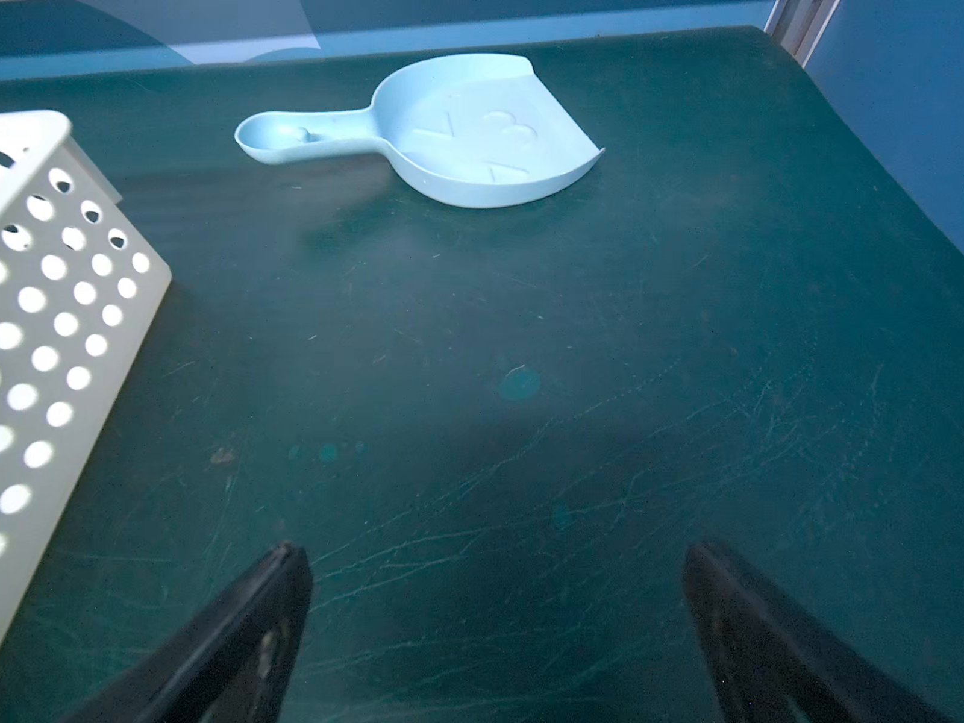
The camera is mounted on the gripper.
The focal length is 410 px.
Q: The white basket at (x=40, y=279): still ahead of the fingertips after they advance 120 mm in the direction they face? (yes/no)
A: No.
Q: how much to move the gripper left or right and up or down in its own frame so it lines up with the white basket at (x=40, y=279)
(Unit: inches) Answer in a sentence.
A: Aligning the claw with the white basket at (x=40, y=279) in gripper coordinates takes 6.5 in to the left and 1.6 in up.
